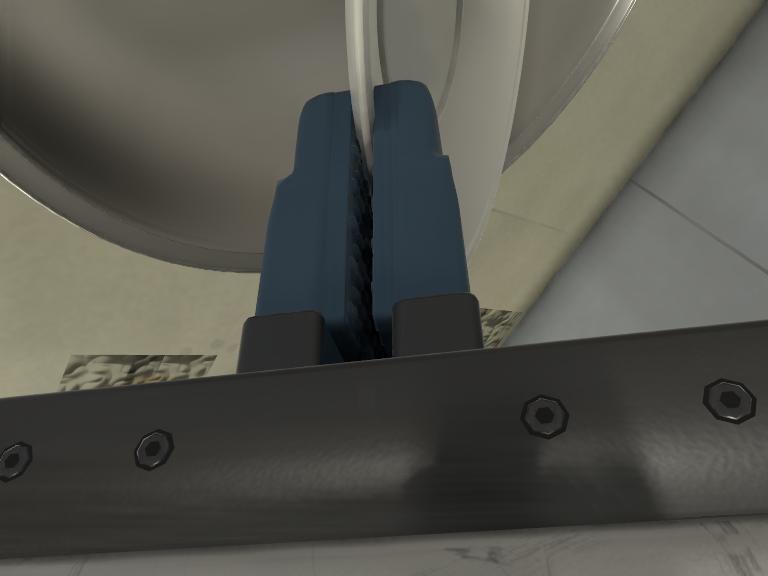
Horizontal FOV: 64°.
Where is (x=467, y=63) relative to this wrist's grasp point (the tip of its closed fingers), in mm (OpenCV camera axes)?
(28, -46, 70)

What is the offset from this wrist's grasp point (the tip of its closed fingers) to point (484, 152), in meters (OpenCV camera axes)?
(0.035, -0.020, 0.082)

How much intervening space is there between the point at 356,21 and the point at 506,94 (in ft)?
0.448

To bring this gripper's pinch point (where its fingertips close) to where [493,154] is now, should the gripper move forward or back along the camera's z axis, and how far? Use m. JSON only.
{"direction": "forward", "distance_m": 0.087}

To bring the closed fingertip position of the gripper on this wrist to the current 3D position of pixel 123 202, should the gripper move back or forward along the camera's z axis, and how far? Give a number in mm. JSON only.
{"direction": "forward", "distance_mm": 70}

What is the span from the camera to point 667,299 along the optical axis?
577 mm

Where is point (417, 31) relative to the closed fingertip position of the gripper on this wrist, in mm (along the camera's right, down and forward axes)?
(9, -40, 30)

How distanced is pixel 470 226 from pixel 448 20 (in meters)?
0.063

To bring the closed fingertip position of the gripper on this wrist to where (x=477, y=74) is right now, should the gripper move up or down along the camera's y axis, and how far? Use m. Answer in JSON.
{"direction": "up", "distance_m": 0.045}

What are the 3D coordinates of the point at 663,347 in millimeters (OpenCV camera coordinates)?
(30, 6, 64)

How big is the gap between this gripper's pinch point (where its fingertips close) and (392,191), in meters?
0.035

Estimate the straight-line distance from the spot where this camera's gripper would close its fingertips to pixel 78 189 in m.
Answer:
0.104

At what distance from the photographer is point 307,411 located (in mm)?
68

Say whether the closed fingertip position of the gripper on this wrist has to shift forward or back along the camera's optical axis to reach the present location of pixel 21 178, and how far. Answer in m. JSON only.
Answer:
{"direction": "forward", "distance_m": 0.035}

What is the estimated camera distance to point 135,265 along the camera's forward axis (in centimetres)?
35.3

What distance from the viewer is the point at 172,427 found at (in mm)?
70

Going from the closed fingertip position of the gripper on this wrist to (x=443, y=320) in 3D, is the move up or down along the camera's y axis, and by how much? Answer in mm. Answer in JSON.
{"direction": "down", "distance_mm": 31}

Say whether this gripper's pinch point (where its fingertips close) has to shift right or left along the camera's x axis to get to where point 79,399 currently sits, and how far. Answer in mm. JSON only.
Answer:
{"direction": "left", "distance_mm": 37}

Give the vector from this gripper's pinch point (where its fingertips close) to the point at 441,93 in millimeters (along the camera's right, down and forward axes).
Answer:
(18, -33, 58)
